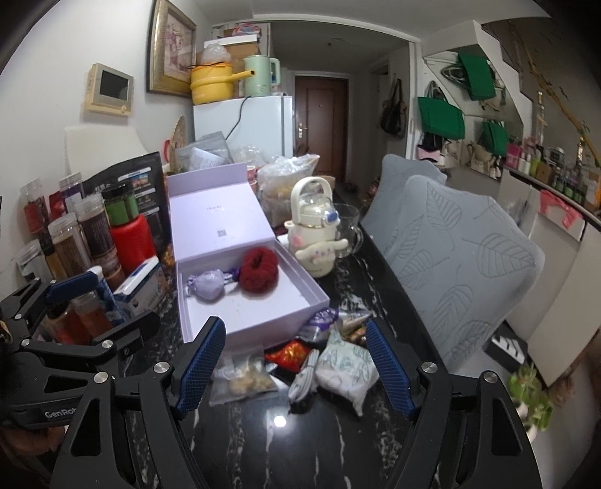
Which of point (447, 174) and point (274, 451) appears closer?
point (274, 451)

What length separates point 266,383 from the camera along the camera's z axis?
0.874 feet

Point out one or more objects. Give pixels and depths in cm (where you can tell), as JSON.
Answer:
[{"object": "glass mug", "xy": [347, 229]}, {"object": "yellow pot", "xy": [210, 82], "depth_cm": 81.3}, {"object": "red bottle", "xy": [131, 240], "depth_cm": 37.1}, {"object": "cream kettle-shaped bottle", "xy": [313, 226], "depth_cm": 40.9}, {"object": "white fridge", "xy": [255, 123], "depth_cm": 98.7}]

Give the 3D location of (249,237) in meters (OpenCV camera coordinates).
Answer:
(-0.100, -0.041, 0.488)

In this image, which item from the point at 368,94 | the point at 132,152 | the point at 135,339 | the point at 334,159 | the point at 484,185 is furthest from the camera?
the point at 334,159

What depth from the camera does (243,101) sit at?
92.1 centimetres

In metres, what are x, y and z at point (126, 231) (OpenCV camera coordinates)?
(-0.326, -0.049, 0.358)

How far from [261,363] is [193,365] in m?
0.230

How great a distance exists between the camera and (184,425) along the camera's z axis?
0.211m

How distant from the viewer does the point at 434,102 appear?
4.250ft

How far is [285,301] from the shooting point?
0.414 meters

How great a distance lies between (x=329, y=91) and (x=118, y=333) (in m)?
4.192

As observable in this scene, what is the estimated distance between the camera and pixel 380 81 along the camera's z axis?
2.245 metres

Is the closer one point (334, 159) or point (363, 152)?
point (363, 152)

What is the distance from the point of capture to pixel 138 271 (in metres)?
0.358

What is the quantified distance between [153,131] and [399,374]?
1.054 meters

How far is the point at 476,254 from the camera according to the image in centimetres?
35.9

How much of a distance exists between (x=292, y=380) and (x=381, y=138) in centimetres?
286.2
